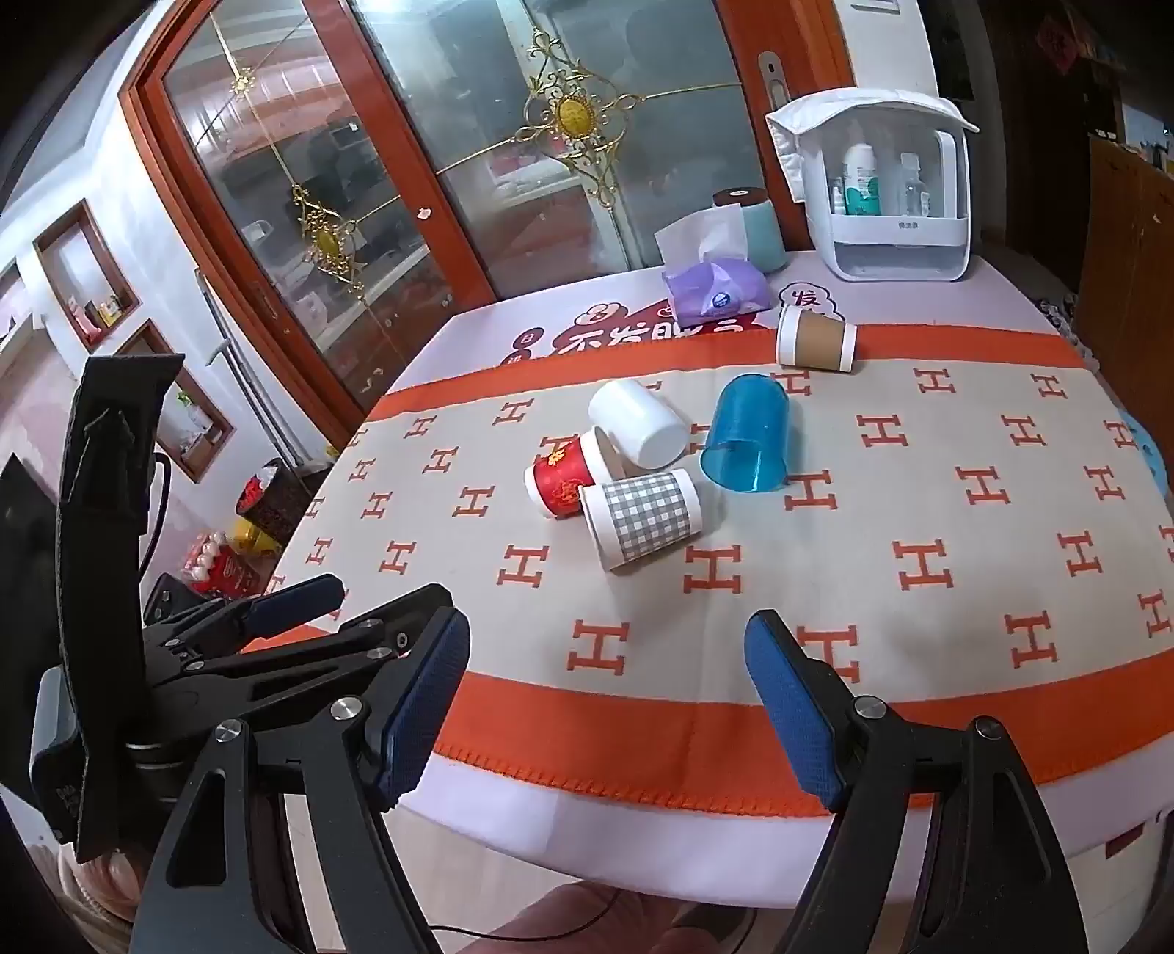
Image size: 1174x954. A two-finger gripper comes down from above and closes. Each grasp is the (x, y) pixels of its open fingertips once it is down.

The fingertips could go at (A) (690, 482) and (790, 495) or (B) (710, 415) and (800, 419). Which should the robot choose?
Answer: B

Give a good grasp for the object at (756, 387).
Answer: [[705, 429], [800, 432]]

